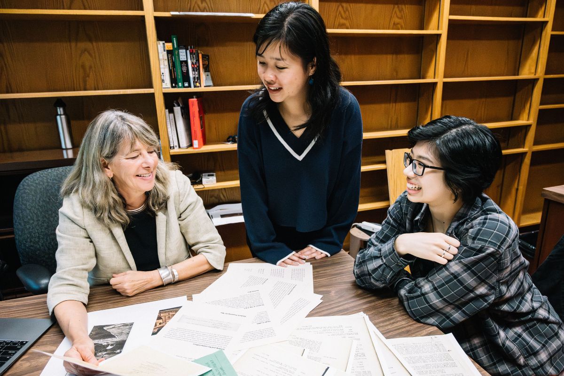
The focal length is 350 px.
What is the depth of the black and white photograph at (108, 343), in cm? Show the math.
Endpoints: (89, 335), (129, 335)
True size ≈ 10.3 cm
Size in pixels = 129 - 89 = 40 px
Depth = focal length · true size / size in pixels = 350 · 10.3 / 40 = 90.1 cm
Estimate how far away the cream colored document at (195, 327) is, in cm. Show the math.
Endpoints: (150, 344), (251, 314)
True size ≈ 27.4 cm
Size in pixels = √((251 - 150)² + (344 - 314)²) = 105 px
Depth = focal length · true size / size in pixels = 350 · 27.4 / 105 = 91.3 cm
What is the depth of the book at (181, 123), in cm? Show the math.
Endpoints: (178, 98), (186, 148)
True size ≈ 35.3 cm
Size in pixels = √((186 - 178)² + (148 - 98)²) = 51 px
Depth = focal length · true size / size in pixels = 350 · 35.3 / 51 = 242.3 cm
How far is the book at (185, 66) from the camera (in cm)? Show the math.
Endpoints: (181, 45), (187, 87)
True size ≈ 28.1 cm
Size in pixels = √((187 - 181)² + (87 - 45)²) = 42 px
Depth = focal length · true size / size in pixels = 350 · 28.1 / 42 = 234.2 cm
